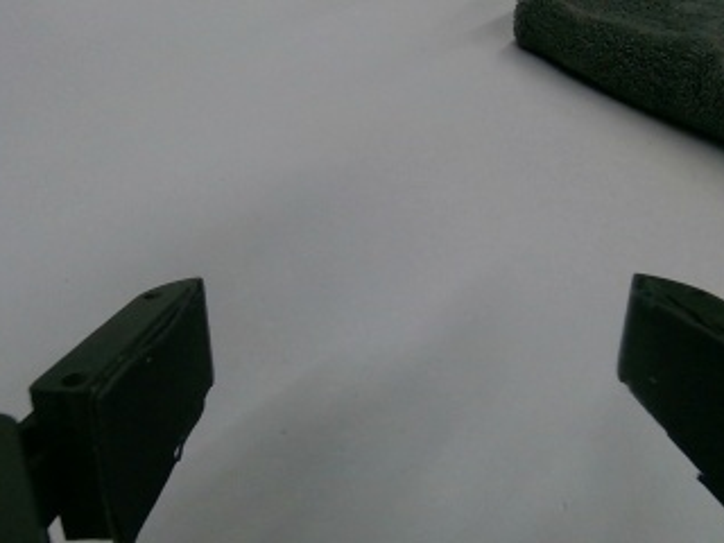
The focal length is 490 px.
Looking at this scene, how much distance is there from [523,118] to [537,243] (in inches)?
2.66

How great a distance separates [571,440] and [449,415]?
0.033 meters

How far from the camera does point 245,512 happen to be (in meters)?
0.118

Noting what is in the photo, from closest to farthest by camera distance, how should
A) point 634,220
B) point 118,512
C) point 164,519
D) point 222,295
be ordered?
1. point 118,512
2. point 164,519
3. point 222,295
4. point 634,220

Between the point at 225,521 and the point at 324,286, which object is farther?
the point at 324,286

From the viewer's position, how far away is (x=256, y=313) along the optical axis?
14.9 cm

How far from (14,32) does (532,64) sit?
0.796ft

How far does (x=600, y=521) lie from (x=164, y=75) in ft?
0.744

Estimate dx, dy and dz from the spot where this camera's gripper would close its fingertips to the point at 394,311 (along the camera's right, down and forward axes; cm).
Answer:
(0.0, 0.5, 3.8)

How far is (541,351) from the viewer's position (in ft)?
0.476

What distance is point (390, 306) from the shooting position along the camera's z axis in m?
0.152

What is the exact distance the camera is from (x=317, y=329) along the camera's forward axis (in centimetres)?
14.7

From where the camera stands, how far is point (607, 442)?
130 mm

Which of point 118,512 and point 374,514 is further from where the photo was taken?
point 374,514

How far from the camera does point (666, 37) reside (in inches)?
7.79

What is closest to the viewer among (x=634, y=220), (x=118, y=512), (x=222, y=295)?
(x=118, y=512)

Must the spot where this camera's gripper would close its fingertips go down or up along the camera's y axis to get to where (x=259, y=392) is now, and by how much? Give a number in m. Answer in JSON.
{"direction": "down", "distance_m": 0.026}

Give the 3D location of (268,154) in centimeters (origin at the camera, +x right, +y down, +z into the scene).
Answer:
(-3.6, -4.5, 18.8)

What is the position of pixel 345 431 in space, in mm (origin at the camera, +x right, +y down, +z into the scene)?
(-5, 42, 130)

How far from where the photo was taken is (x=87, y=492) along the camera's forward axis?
6.3 centimetres

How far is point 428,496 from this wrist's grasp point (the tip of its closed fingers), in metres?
0.049

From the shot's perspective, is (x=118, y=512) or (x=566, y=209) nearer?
(x=118, y=512)

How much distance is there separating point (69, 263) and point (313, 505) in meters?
0.108

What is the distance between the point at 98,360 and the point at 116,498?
0.018 metres

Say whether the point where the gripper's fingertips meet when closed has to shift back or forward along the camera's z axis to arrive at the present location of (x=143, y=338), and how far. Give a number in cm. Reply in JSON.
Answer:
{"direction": "back", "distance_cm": 4.1}

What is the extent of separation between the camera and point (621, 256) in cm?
16.6

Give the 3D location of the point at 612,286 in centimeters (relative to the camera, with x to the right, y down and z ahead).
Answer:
(8.2, 0.5, 15.9)
